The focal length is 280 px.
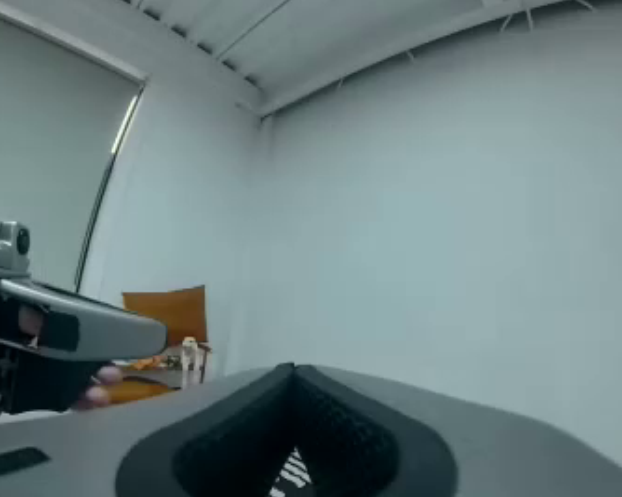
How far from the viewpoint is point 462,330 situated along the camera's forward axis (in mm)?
1121

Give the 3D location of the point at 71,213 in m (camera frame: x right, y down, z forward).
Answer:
(-1.509, -0.196, 1.434)

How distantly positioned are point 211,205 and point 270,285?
750 millimetres

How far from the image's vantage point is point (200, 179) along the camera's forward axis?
197.0cm

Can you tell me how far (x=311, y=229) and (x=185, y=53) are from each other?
173.6 cm

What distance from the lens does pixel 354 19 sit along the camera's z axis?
5.019 ft

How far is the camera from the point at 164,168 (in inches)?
69.74

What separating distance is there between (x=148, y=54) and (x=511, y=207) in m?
2.48

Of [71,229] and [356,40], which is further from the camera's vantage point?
[356,40]

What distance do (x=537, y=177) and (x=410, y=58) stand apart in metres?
1.16

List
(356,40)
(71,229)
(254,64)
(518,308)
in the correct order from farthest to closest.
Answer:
1. (254,64)
2. (356,40)
3. (71,229)
4. (518,308)

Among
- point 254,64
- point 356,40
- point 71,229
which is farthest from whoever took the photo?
point 254,64

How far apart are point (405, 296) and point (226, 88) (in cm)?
210.0

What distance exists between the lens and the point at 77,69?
1374 millimetres

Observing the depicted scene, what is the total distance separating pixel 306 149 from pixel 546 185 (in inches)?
61.52

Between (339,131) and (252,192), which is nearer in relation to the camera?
(339,131)

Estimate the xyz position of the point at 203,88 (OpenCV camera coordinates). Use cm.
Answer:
(-87.9, -131.4, 201.1)

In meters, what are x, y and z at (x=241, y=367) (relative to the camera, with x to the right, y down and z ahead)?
(-0.488, 0.857, 1.920)

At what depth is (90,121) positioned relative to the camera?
1486 millimetres

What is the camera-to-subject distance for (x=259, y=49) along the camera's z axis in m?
1.87

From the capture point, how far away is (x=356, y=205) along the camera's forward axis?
64.48 inches

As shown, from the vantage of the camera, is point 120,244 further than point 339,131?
No

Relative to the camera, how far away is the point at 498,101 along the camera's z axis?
1.19m
